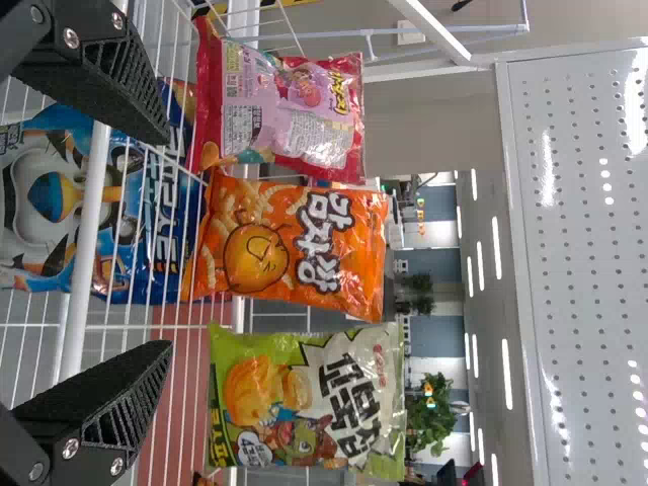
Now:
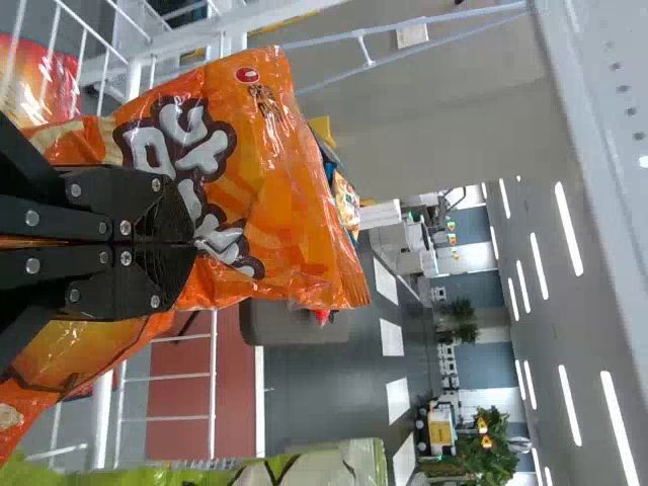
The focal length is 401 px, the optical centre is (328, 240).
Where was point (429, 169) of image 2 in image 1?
[412, 155]
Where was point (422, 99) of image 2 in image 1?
[414, 96]
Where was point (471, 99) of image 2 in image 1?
[455, 101]
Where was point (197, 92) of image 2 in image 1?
moved
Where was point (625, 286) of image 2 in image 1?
[518, 262]
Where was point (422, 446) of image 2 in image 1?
hidden
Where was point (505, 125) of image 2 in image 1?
[481, 125]
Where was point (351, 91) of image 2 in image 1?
hidden
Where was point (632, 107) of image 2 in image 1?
[535, 178]
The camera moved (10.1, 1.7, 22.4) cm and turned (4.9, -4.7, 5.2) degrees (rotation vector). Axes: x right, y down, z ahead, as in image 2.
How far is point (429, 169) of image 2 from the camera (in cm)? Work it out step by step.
Match in image 1: (412, 155)
Lens distortion: small
Without the rotation = (412, 155) rotated by (-4.9, 4.7, -5.2) degrees = (439, 180)
Shift in y = 180 - 169 = 11 px
Pixels from centre = 180 - 240 = -60 px
Depth = (focal length * move down - pixels from centre * move ahead) / shift = (401 * 1.7 - (-60) * 22.4) / 11 = (681.7 - (-1344)) / 11 = 2025.7 / 11 = 184.2 cm
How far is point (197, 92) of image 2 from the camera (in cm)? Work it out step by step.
Match in image 1: it moved, so can't triangulate
Depth by eye ≈ 22.0 cm
